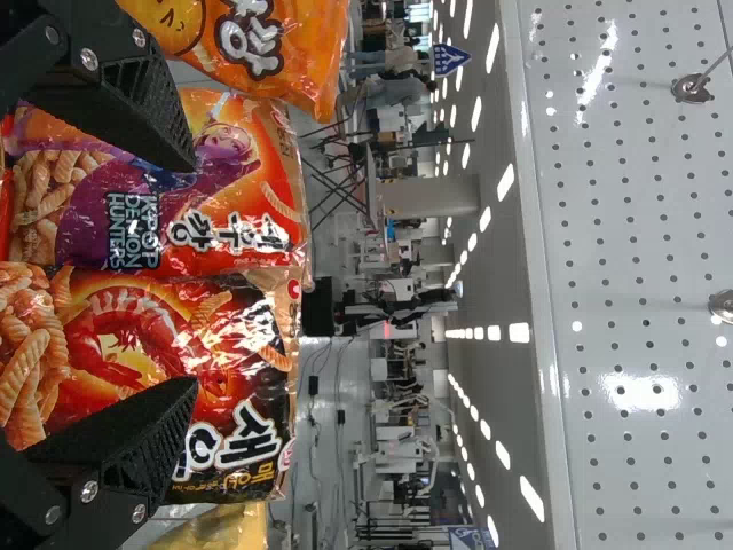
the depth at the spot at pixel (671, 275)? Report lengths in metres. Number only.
0.34

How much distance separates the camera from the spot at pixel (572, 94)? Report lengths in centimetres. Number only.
37

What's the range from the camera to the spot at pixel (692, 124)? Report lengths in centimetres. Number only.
36

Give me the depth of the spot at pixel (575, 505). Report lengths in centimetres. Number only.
31

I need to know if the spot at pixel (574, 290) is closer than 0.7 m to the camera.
Yes

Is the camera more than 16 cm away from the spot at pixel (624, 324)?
Yes

